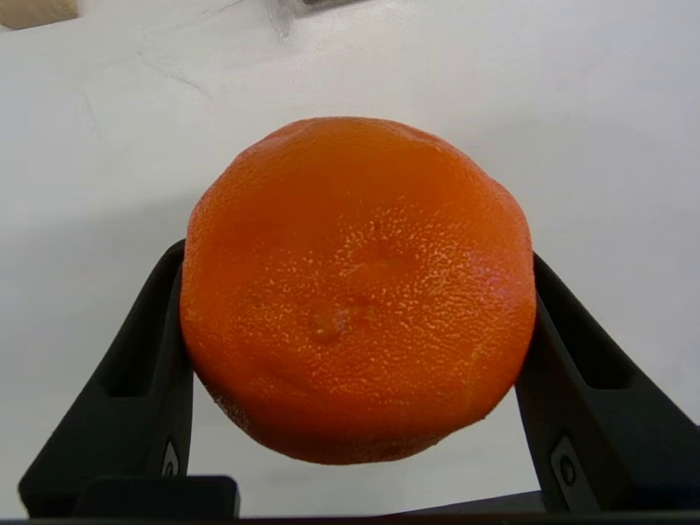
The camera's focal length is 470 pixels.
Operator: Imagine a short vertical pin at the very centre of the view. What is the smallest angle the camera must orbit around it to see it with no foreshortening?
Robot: 73 deg
